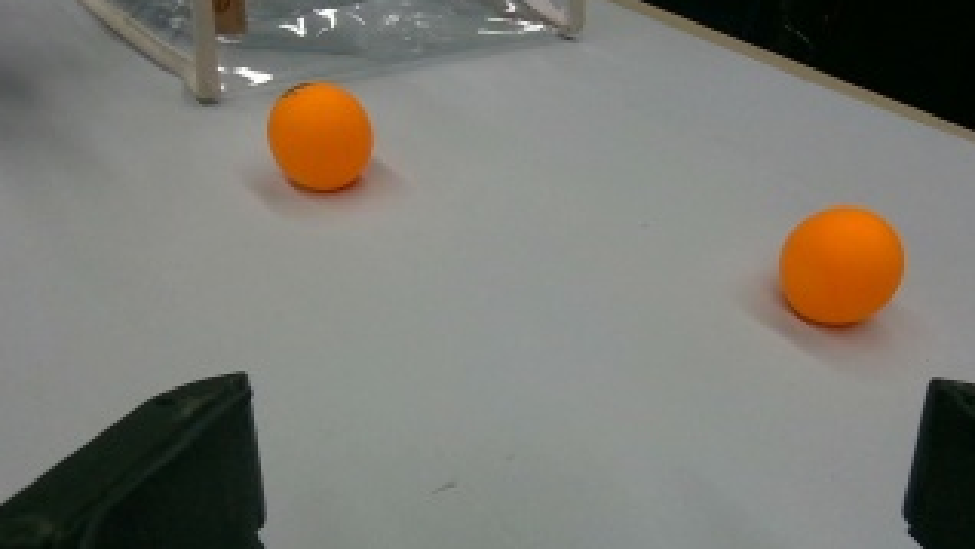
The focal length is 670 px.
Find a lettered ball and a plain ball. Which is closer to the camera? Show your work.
Lettered ball: pixel (323, 136), depth ~ 24.7 cm
Plain ball: pixel (841, 265), depth ~ 21.6 cm
Compare the depths: 21.6 < 24.7
Answer: plain ball
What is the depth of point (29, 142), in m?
0.273
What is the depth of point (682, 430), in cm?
19.4
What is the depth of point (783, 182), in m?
0.320
